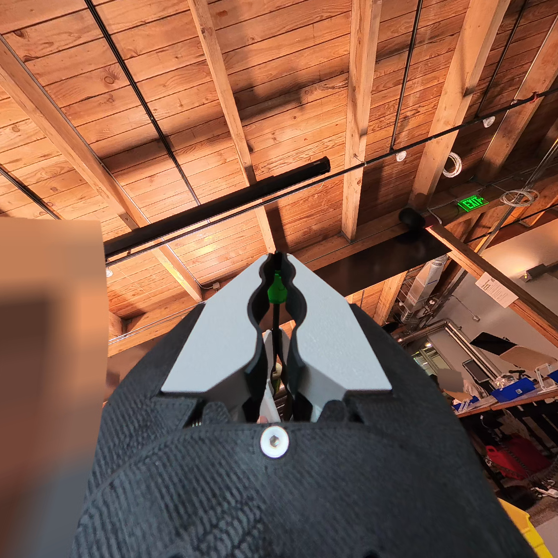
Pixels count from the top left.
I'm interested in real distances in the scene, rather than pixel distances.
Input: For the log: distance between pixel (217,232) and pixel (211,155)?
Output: 95 cm
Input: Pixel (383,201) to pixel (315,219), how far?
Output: 117 cm
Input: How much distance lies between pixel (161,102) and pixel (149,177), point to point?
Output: 65 cm
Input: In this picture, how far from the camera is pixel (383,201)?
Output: 367 cm
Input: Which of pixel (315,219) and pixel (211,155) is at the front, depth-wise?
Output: pixel (211,155)
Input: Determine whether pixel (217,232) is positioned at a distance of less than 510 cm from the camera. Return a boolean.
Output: true
